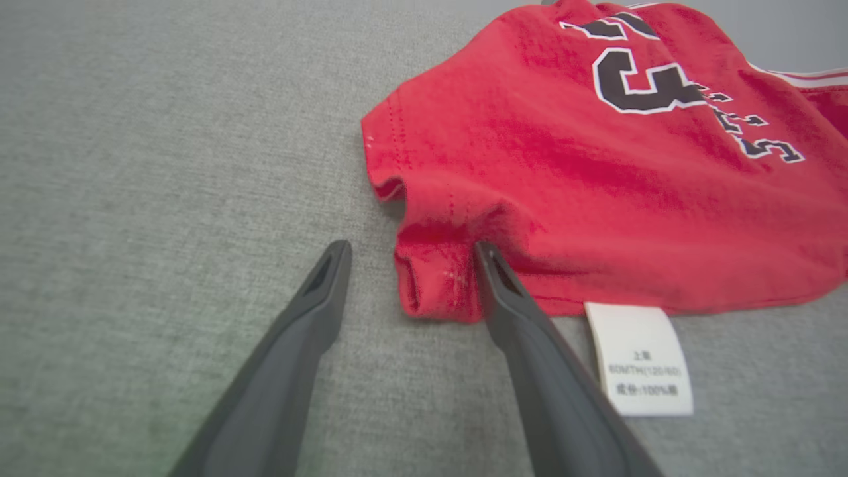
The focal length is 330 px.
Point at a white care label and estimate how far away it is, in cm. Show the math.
Position in the image: (646, 385)
Edge pixels: (629, 306), (652, 415)
Span in pixels = √((652 - 629)² + (415 - 306)²) = 111 px
Real span ≈ 3.2 cm
Depth = focal length · real span / span in pixels = 330 · 3.2 / 111 = 9.5 cm
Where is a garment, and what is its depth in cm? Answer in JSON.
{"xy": [596, 144], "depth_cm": 14.3}
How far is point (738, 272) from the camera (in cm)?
11.9
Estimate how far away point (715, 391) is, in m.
0.10
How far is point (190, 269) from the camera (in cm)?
9.3
